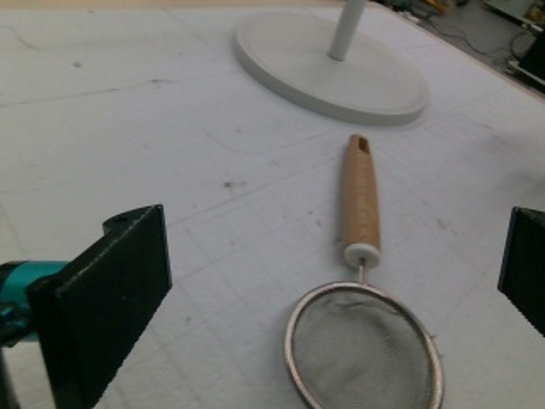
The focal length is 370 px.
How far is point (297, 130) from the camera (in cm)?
28.8
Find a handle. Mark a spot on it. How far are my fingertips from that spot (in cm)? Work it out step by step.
Where the fingertips would meet: pixel (329, 228), depth ≈ 11.4 cm
Handle: pixel (361, 225), depth ≈ 20.3 cm
Forward = object depth − fingertip depth = 20.3 − 11.4 = 8.9 cm
Right of the fingertips ≈ 2.5 cm
Down from the fingertips ≈ 0.4 cm
Total distance = √(forward² + right² + down²) = √(8.9² + 2.5² + 0.4²) = 9.3 cm
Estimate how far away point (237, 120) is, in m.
0.276
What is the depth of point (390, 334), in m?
0.184
